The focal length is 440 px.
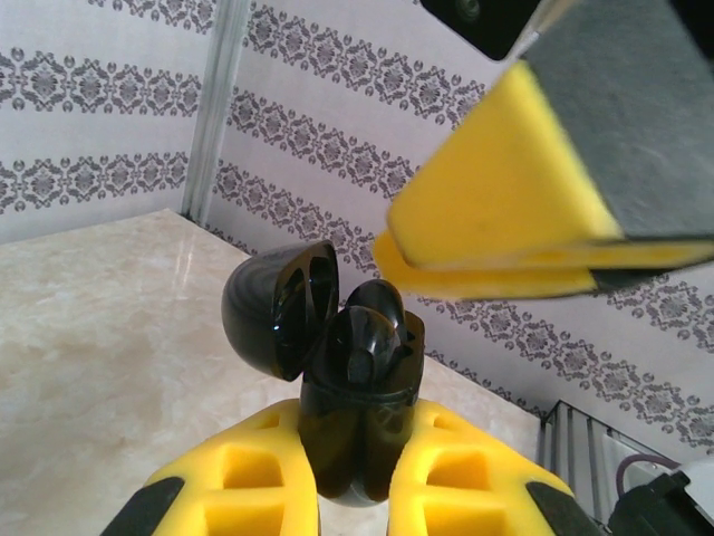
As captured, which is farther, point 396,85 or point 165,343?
point 396,85

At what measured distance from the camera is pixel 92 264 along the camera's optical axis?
58.5 centimetres

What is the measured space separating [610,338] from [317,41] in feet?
2.027

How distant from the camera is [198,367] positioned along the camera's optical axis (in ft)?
1.597

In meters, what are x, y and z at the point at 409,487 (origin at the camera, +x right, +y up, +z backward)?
(0.008, -0.030, -0.060)

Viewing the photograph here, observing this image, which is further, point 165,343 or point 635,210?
point 165,343

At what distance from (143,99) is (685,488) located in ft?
2.570

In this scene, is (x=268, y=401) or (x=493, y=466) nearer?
(x=493, y=466)

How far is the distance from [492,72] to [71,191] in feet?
2.016

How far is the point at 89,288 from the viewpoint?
1.772 feet

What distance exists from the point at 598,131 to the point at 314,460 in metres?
0.074

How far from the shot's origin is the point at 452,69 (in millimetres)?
606

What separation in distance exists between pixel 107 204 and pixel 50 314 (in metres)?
0.266

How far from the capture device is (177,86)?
708 millimetres

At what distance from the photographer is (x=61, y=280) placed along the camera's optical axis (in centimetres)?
53.5

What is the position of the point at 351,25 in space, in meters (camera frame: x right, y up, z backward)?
(0.004, 0.366, -0.647)

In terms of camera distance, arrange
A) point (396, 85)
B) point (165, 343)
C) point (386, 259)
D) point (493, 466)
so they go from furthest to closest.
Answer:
point (396, 85) → point (165, 343) → point (386, 259) → point (493, 466)

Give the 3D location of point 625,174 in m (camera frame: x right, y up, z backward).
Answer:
(0.046, 0.016, -0.072)

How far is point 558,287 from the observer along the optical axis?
12.0 cm

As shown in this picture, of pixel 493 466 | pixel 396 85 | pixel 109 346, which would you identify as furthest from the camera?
pixel 396 85

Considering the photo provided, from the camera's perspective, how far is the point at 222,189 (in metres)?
0.835

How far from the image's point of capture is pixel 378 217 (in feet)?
2.344

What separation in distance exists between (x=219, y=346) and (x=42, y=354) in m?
0.177
